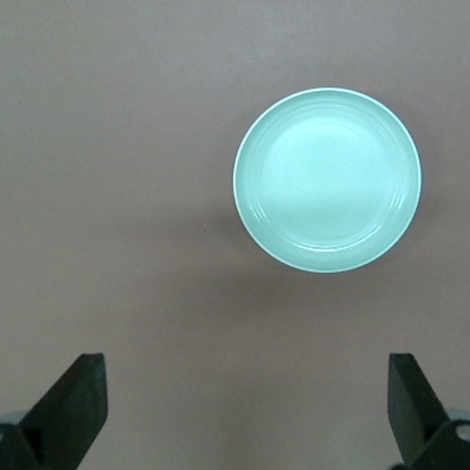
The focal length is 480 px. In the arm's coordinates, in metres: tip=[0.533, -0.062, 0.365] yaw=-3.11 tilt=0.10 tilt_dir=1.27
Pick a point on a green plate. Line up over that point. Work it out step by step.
Green plate: at (327, 181)
Where the gripper would land: (280, 178)
Error right in the image ≈ 0.050 m
Error up in the image ≈ -0.005 m
Image right, in the arm's axes = (cos(yaw), sin(yaw)) = (cos(-3.11), sin(-3.11)) = (-1.000, -0.032)
Image up, in the arm's axes = (-sin(yaw), cos(yaw)) = (0.032, -1.000)
Move = error right × image right + error up × image up = 0.050 × (-1.000, -0.032) + (-0.005) × (0.032, -1.000) = (-0.050, 0.003) m
New position = tip + move = (0.533, -0.062) + (-0.050, 0.003) = (0.483, -0.059) m
Length of the move = √((-0.050)² + 0.003²) = 0.050 m
Lined up before the move (within 0.02 m)? 0.050 ≥ 0.02, so no
